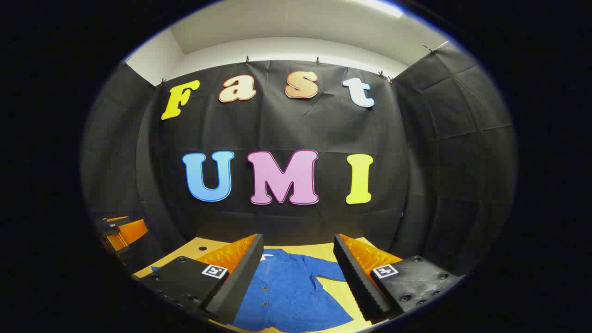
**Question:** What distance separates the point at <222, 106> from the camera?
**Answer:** 742 mm

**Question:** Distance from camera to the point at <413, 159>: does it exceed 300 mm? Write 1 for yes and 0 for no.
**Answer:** 1

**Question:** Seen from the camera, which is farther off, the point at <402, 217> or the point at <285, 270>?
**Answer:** the point at <402, 217>

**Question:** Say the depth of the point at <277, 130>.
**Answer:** 755 mm

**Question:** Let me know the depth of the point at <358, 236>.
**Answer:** 837 mm

